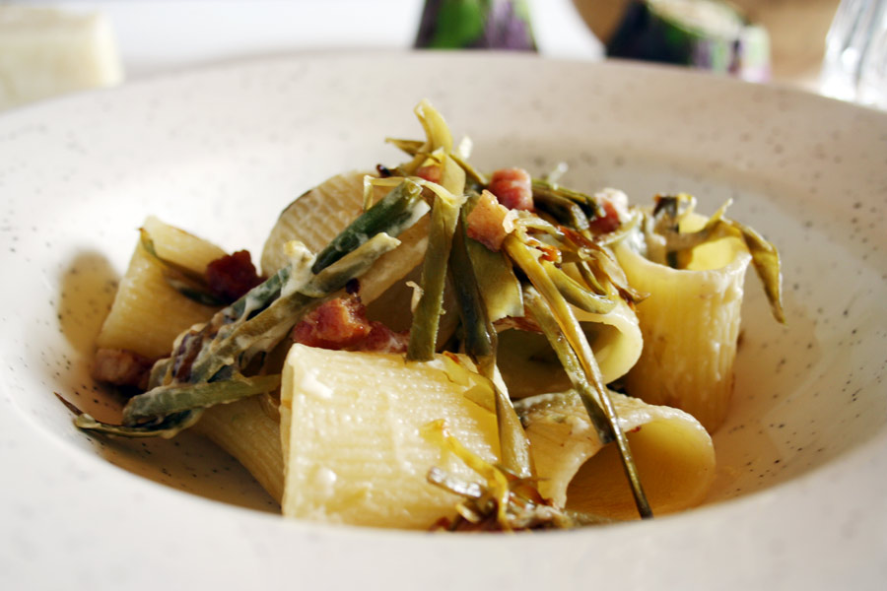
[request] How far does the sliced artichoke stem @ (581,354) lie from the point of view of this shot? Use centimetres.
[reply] About 22.5cm from the camera.
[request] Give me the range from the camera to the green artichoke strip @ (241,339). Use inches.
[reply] That's 9.3in.
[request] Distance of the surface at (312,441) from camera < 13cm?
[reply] No.
